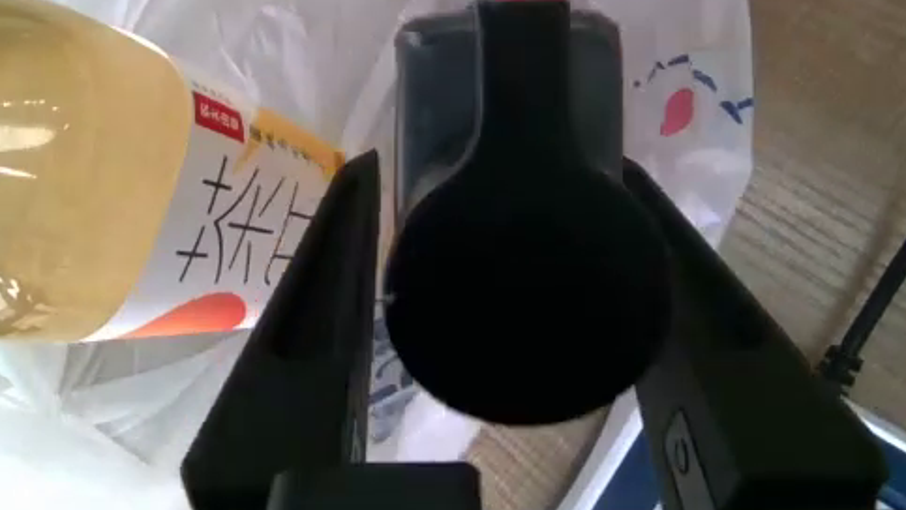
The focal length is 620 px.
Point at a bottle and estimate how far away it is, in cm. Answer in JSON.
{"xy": [79, 195], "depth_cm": 10.1}
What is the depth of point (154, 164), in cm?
11.1
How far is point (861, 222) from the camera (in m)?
0.186
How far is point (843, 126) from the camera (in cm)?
19.4
